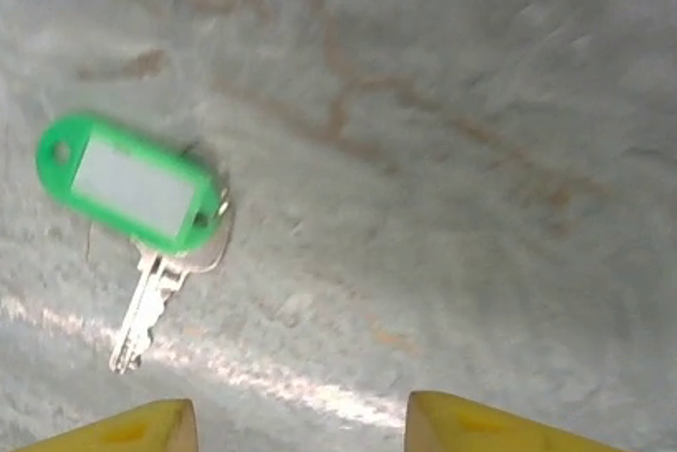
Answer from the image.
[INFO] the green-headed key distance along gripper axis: 3 in
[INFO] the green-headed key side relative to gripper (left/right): Left
